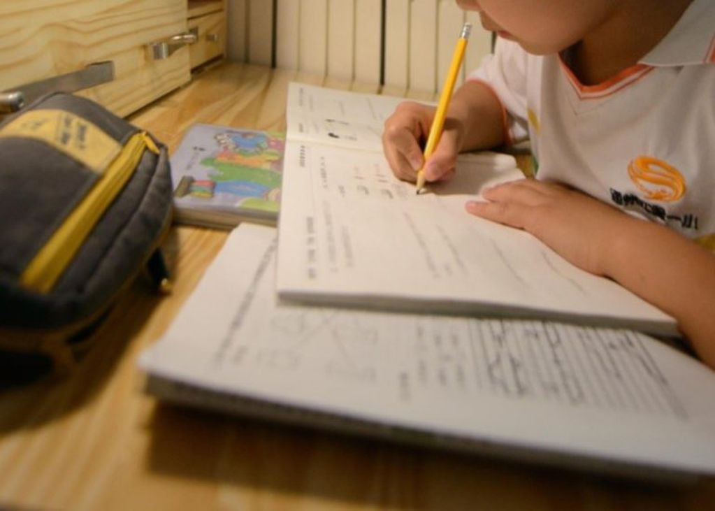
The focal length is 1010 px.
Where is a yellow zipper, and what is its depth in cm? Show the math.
Pixel: (84, 217)
Edge pixels: (30, 289), (147, 135)
Size in the image = √((147 − 30)² + (289 − 135)²) = 193 px
Actual size ≈ 10.6 cm
Distance = focal length × actual size ÷ size in the image = 1010 × 10.6 ÷ 193 = 55.5 cm
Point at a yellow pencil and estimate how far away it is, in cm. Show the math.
Pixel: (444, 101)
Edge pixels: (416, 191), (468, 23)
Size in the image = √((468 − 416)² + (191 − 23)²) = 176 px
Actual size ≈ 14.0 cm
Distance = focal length × actual size ÷ size in the image = 1010 × 14.0 ÷ 176 = 80.3 cm
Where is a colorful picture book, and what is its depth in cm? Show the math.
Pixel: (226, 176)
Edge pixels: (174, 186), (281, 166)
Size in the image = √((281 − 174)² + (186 − 166)²) = 109 px
Actual size ≈ 8.0 cm
Distance = focal length × actual size ÷ size in the image = 1010 × 8.0 ÷ 109 = 74.1 cm
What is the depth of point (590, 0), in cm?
74.2
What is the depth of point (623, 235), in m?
0.67
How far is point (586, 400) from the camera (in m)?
0.53
